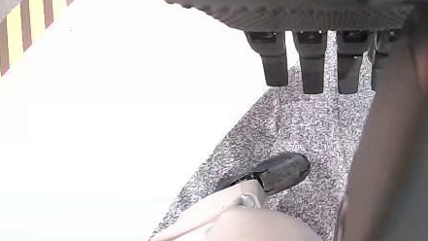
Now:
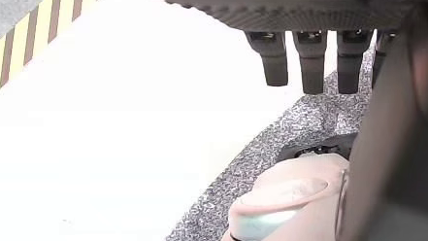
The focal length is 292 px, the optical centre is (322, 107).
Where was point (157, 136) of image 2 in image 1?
[91, 197]
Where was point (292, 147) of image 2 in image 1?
[227, 179]
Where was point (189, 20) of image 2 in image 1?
[105, 81]
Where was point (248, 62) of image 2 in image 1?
[172, 111]
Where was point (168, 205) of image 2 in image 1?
out of view
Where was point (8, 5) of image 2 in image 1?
out of view
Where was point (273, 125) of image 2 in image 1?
[206, 164]
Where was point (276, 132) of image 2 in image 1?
[209, 169]
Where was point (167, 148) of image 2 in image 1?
[103, 206]
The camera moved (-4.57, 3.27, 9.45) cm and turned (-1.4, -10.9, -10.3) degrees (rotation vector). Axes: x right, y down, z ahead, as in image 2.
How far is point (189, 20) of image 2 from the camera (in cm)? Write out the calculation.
In image 1: (105, 81)
Lens distortion: small
Corrected for the turn = (105, 81) rotated by (1.4, 10.9, 10.3) degrees = (188, 47)
Shift in y = 47 − 20 = 27 px
Pixels from centre = 47 − 107 = -60 px
Depth = (focal length × move down − pixels from centre × move ahead) ÷ shift = (292 × 3.27 − (-60) × 9.45) ÷ 27 = (954.84 − (-567)) ÷ 27 = 1521.84 ÷ 27 = 56.4 cm
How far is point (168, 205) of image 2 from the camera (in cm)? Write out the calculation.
In image 1: out of view, so can't triangulate
Depth ≈ 51.8 cm
